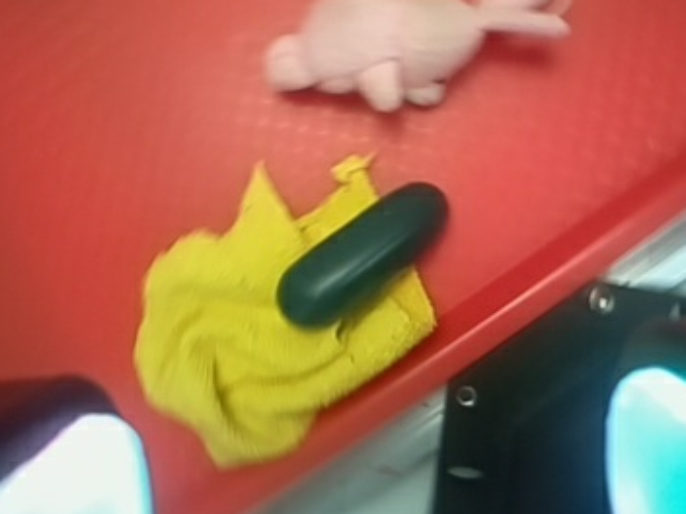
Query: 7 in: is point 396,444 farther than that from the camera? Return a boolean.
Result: True
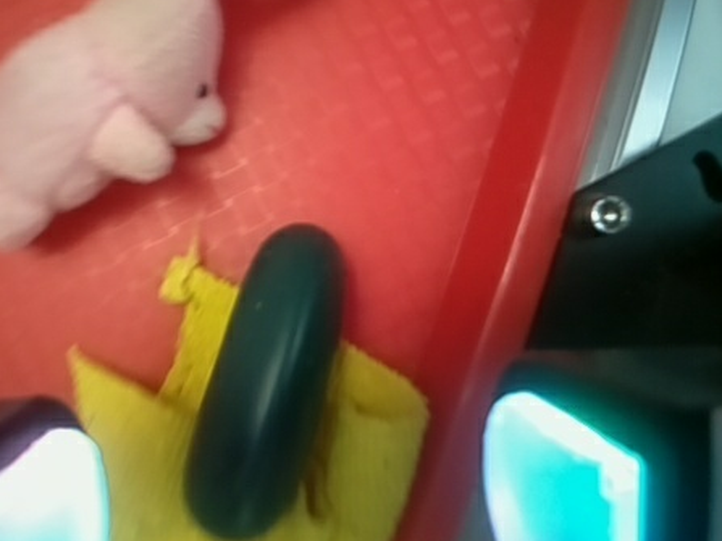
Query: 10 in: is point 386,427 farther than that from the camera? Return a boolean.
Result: False
